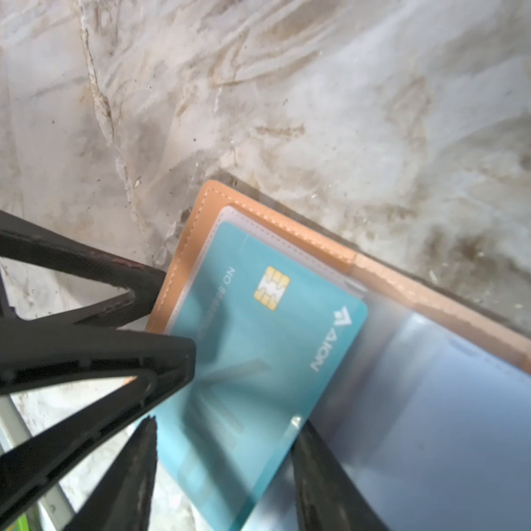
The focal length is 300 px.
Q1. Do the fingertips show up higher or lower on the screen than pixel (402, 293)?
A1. lower

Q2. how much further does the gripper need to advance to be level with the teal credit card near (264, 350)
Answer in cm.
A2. ~1.0 cm

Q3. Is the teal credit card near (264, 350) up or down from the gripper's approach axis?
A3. up

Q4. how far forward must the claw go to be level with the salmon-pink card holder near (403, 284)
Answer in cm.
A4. ~1.1 cm

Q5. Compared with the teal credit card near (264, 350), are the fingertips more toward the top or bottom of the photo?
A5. bottom

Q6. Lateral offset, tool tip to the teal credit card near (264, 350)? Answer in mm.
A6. 14 mm to the right

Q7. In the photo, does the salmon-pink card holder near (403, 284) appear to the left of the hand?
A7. no

